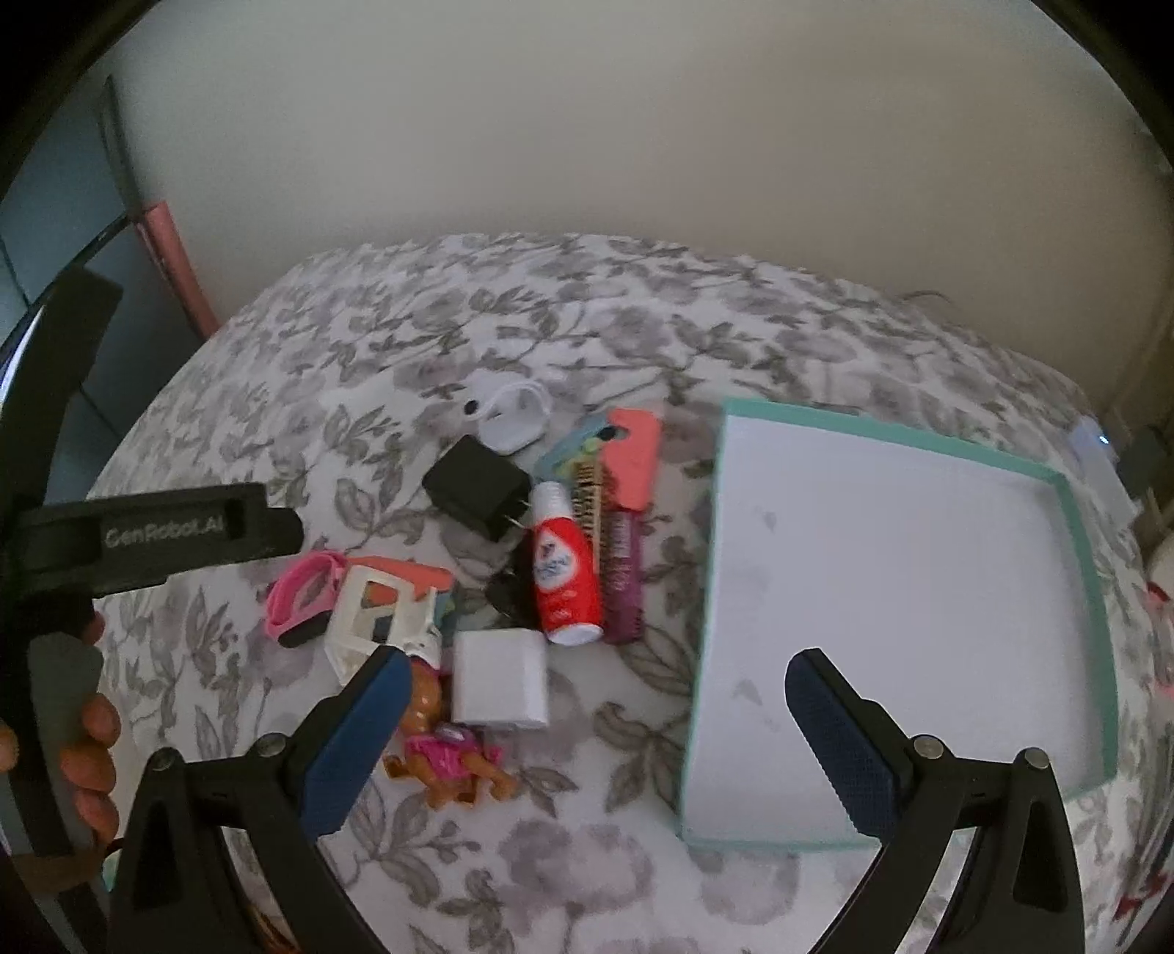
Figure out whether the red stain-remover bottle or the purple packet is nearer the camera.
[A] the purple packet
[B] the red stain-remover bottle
[B] the red stain-remover bottle

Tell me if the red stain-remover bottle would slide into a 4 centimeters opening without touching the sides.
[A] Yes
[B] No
[A] Yes

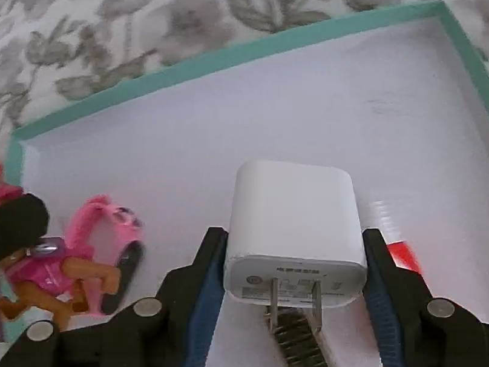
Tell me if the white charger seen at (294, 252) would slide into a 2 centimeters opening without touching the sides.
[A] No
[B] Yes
[A] No

